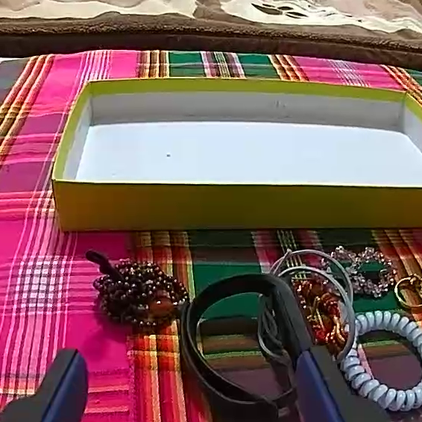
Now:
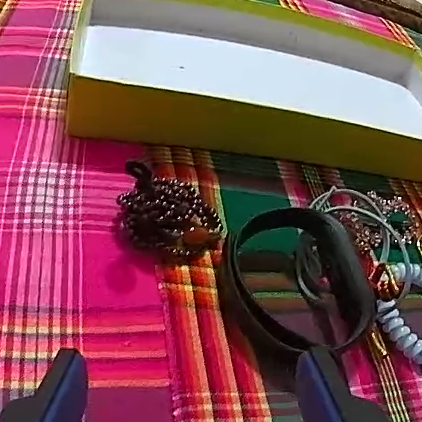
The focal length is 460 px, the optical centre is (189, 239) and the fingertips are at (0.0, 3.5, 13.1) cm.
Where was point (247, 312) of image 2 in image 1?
[197, 372]
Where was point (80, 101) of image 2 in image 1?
[66, 202]
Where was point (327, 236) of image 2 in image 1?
[276, 298]
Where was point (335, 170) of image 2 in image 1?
[312, 231]
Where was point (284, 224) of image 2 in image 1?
[239, 290]
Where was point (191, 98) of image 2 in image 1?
[166, 187]
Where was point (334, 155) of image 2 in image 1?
[311, 217]
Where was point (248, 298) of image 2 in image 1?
[198, 361]
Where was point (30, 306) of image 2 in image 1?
[22, 373]
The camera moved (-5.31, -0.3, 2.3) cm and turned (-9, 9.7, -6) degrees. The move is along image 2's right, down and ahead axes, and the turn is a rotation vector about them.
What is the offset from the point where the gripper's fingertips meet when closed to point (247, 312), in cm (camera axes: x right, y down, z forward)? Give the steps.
Match in image 1: (197, 372)
Lens distortion: small
With the camera's turn undone = (197, 372) rotated by (9, -9.7, 6) degrees = (110, 294)
Disparity in x = 110 − 247 = -137 px
Pixels from centre = 110 − 189 = -79 px
Depth = (focal length × move right − pixels from centre × move ahead) ÷ disparity = (460 × (-5.31) − (-79) × 2.3) ÷ (-137) = (-2442.6 − (-181.7)) ÷ (-137) = -2260.9 ÷ (-137) = 16.5 cm
Right of the camera = (x − centre x) × depth ÷ focal length = (247 − 189) × 16.5 ÷ 460 = 2.1 cm
Down from the camera = (y − centre y) × depth ÷ focal length = (312 − 239) × 16.5 ÷ 460 = 2.6 cm
Offset = (right, down, depth) − fingertips = (2.1, 2.6, 16.5) − (0.0, 3.5, 13.1) = (2.1, -0.9, 3.4) cm
If I closed now, would that point be between the fingertips? no
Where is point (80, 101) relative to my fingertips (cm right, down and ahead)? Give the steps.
Match in image 1: (66, 202)
Lens distortion: noticeable, but triangulation still works here
With the camera's turn undone = (66, 202) rotated by (9, -9.7, 6) degrees = (-18, 105)
Disparity in x = -18 − 80 = -98 px
Pixels from centre = -18 − 189 = -207 px
Depth = (focal length × move right − pixels from centre × move ahead) ÷ disparity = (460 × (-5.31) − (-207) × 2.3) ÷ (-98) = (-2442.6 − (-476.1)) ÷ (-98) = -1966.5 ÷ (-98) = 20.1 cm
Right of the camera ≈ -5.0 cm
Down from the camera ≈ -6.3 cm
Offset = (right, down, depth) − fingertips = (-5.0, -6.3, 20.1) − (0.0, 3.5, 13.1) = (-5.0, -9.8, 7.0) cm
If I closed now, would that point be between the fingertips? no
